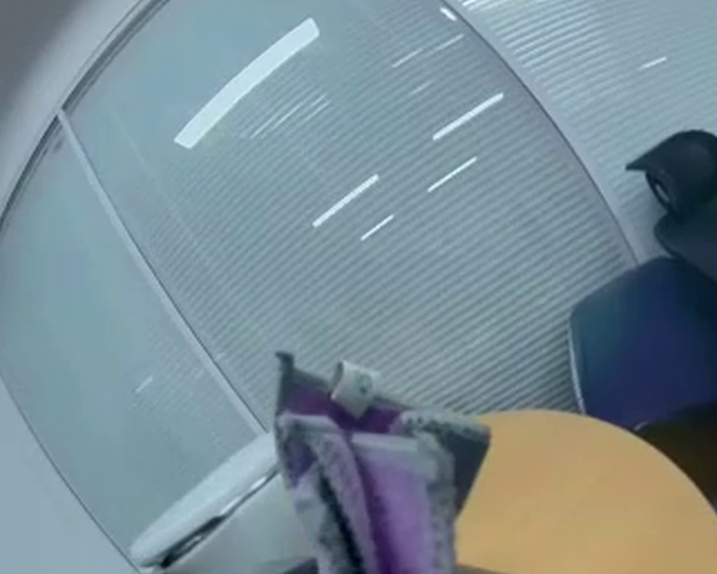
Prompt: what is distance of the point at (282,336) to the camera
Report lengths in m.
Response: 0.87

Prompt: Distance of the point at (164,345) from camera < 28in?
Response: No

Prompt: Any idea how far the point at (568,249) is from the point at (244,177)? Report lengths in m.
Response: 0.82

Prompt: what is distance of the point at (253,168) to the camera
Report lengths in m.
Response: 0.88

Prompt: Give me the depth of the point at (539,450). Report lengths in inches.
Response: 16

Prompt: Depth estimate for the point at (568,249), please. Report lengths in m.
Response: 0.73

